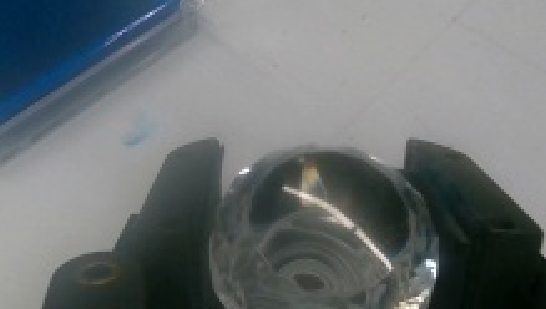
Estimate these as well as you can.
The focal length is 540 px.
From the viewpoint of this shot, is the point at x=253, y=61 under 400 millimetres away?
yes
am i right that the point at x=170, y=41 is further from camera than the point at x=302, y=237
yes
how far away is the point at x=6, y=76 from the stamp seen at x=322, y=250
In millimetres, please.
126 millimetres
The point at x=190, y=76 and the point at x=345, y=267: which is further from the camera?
the point at x=190, y=76
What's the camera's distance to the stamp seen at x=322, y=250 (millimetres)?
85 millimetres
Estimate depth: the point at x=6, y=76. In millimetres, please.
165 millimetres
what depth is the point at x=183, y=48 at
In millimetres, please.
194 millimetres
